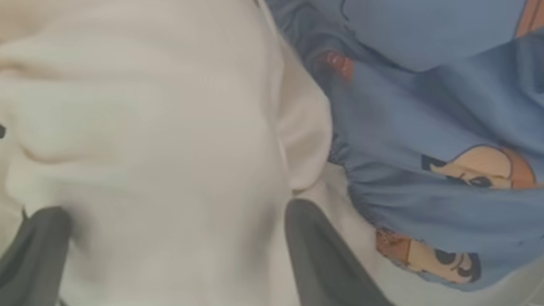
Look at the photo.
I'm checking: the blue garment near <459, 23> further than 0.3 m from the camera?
no
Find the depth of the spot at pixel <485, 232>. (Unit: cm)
Roughly 18.2 cm.
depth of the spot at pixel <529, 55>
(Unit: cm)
Somewhere near 14.3 cm.
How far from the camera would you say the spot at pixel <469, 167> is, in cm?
Roughly 16.6 cm.
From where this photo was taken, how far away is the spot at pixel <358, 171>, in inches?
7.6 in or so.
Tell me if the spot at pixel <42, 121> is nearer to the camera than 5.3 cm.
no
